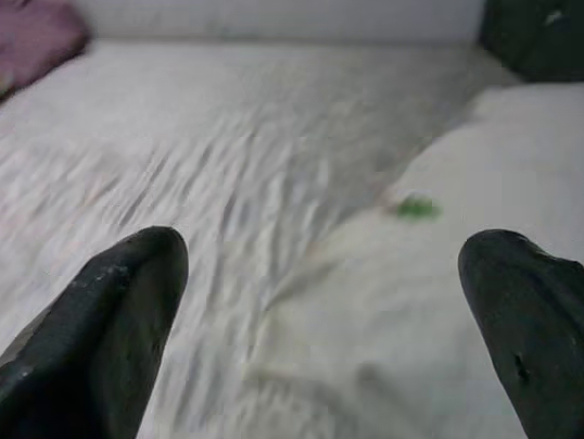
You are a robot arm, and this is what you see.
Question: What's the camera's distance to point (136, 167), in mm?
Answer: Around 726 mm.

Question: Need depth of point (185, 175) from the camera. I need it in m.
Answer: Roughly 0.703 m from the viewpoint.

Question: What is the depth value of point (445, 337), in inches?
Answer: Its depth is about 12.3 in.

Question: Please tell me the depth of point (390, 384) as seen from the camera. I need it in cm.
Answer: Approximately 32.6 cm.

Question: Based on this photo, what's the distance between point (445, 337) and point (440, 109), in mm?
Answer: The distance is about 721 mm.

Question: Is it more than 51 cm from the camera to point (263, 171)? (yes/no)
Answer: Yes.

